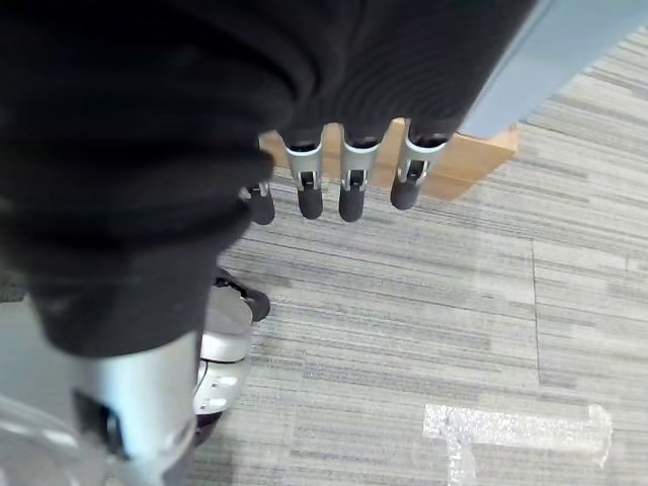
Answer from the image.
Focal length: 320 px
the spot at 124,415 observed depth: 7.8 centimetres.
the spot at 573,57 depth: 35.1 centimetres.
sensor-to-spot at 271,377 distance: 51.4 centimetres.
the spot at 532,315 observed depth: 62.0 centimetres.
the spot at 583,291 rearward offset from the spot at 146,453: 57.6 centimetres.
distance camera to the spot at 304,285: 56.4 centimetres.
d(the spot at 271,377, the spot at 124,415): 46.2 centimetres.
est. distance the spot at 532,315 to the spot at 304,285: 45.4 centimetres.
